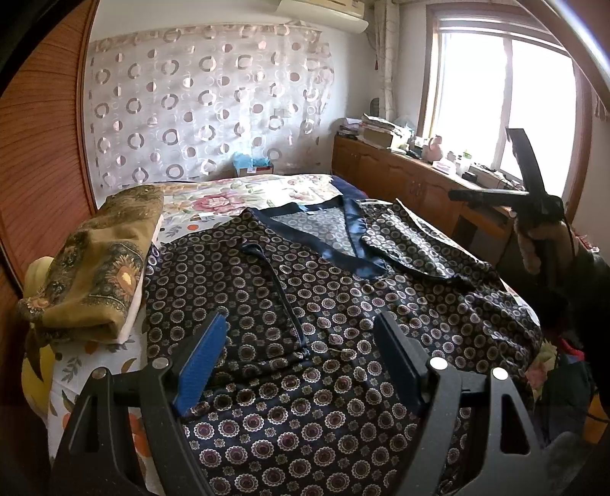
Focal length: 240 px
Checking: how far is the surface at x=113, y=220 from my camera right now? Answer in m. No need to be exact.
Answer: 0.28
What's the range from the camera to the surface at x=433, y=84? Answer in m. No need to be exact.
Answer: 1.41
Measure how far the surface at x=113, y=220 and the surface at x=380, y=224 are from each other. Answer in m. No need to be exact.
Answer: 0.46
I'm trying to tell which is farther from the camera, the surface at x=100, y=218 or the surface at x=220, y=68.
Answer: surface at x=220, y=68
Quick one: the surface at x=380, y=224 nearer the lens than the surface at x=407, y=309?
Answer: nope
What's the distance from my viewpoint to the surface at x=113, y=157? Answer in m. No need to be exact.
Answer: 1.42
